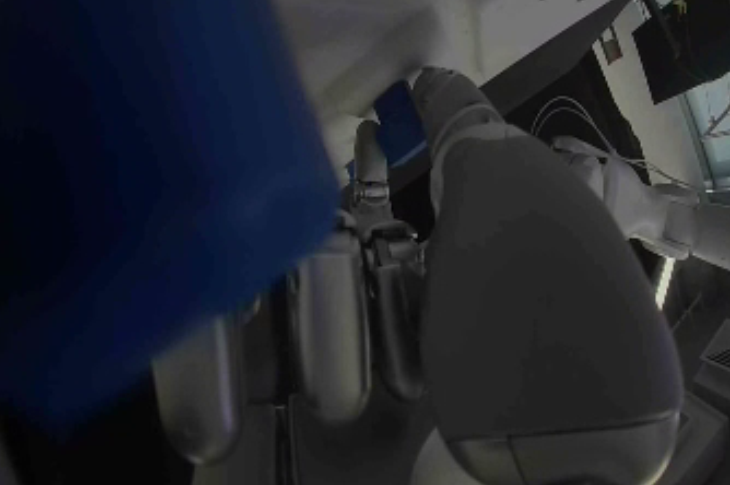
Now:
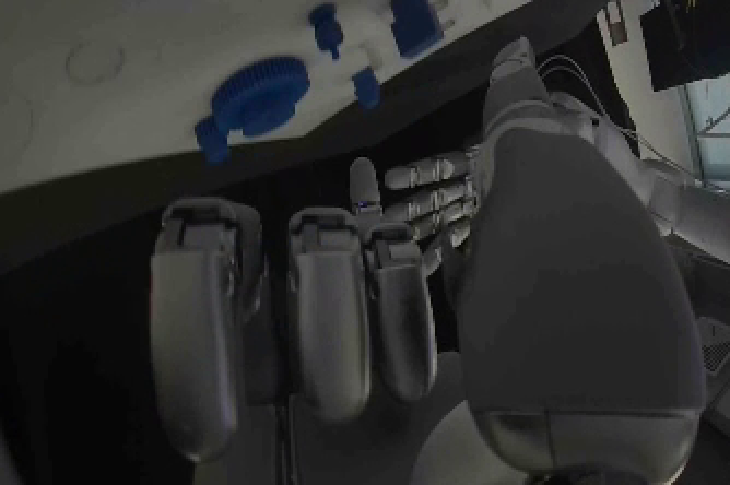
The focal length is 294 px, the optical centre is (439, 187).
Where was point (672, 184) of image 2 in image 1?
[685, 206]
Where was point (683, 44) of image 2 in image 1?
[678, 53]
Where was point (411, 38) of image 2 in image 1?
[397, 139]
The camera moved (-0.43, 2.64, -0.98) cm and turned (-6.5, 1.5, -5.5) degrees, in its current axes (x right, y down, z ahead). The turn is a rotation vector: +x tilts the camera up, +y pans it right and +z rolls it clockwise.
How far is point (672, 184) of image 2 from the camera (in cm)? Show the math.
Same point in image 1: (685, 206)
Lens distortion: too large to triangulate
Depth ≈ 45.8 cm
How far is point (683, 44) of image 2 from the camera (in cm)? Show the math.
Same point in image 1: (678, 53)
Lens distortion: too large to triangulate
Depth ≈ 96.5 cm
